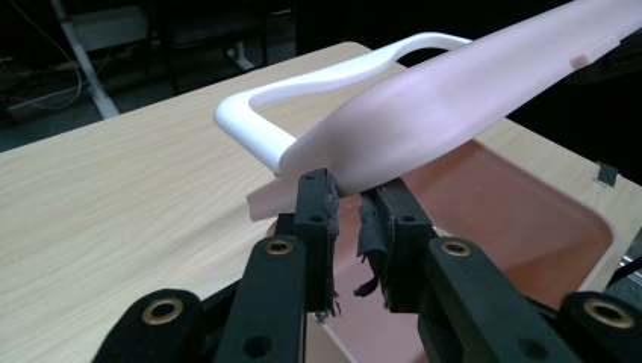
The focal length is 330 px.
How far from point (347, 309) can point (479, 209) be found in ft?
0.53

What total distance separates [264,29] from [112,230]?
3.922ft

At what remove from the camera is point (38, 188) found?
39.5 cm

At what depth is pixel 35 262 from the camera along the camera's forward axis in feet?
1.08

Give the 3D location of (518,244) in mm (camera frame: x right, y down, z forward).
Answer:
(185, 59, 305)

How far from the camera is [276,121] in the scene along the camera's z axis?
1.687 feet

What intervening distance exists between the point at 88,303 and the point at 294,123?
0.34 m

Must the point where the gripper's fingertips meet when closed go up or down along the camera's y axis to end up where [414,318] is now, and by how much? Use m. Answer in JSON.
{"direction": "down", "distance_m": 0.121}

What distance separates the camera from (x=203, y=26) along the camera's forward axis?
125.2 cm

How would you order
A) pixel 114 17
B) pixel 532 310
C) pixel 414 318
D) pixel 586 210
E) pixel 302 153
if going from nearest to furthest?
1. pixel 532 310
2. pixel 302 153
3. pixel 586 210
4. pixel 414 318
5. pixel 114 17

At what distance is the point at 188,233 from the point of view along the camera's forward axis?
36.2 cm

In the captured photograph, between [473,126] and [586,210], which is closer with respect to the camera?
[473,126]

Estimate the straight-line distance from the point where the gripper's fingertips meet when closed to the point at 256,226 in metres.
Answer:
0.28

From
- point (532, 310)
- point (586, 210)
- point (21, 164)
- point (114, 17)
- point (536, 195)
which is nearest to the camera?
point (532, 310)

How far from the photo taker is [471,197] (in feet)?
1.06

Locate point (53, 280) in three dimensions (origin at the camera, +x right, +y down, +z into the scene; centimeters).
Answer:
(-26.0, 9.6, 31.7)

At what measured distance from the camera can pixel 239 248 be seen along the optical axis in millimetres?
352

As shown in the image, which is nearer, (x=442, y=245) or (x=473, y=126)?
(x=442, y=245)

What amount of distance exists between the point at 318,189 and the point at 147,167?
1.336ft

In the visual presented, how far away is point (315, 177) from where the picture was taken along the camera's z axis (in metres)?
0.10

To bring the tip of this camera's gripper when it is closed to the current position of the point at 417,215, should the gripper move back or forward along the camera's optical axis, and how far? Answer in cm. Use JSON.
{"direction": "back", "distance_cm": 3.3}

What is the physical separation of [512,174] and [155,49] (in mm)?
2093

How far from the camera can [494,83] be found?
0.10 m

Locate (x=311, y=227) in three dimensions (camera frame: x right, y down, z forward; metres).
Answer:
(-0.002, 0.011, 0.077)

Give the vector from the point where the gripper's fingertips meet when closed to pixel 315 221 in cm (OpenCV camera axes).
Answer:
(-1.1, 0.2, -3.3)

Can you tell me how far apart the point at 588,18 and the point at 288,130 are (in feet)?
1.34

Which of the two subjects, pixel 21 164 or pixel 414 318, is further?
pixel 21 164
